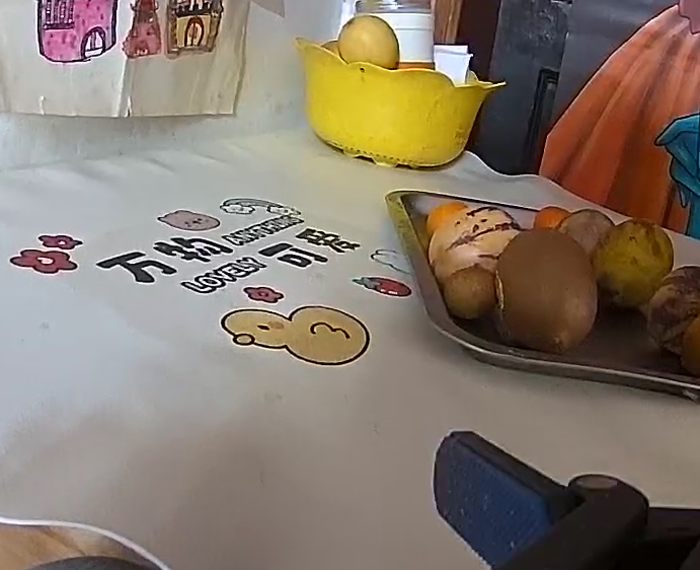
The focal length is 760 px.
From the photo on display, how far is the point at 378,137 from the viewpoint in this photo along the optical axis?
71.7 centimetres

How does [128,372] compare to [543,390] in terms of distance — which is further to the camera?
[543,390]

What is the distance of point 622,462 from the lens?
27.6 cm

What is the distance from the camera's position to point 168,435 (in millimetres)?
230

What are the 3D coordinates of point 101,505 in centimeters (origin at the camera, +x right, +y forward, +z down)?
(-6.5, 18.9, 6.0)

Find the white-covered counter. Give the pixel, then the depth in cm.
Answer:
(26,324), 27.4 cm

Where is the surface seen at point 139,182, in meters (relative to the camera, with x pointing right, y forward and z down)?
(-0.145, 0.503, -0.072)

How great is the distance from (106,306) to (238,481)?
4.82 inches

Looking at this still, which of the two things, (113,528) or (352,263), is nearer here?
(113,528)

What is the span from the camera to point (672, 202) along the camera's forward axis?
102.1 centimetres

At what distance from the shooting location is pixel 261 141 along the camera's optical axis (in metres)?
0.727

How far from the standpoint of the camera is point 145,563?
167mm

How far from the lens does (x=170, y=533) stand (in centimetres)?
18.6

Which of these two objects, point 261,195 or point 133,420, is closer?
point 133,420

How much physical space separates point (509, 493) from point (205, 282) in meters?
0.264

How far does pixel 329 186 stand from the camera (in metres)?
0.612

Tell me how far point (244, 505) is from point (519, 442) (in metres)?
0.117

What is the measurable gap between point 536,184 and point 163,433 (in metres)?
0.666
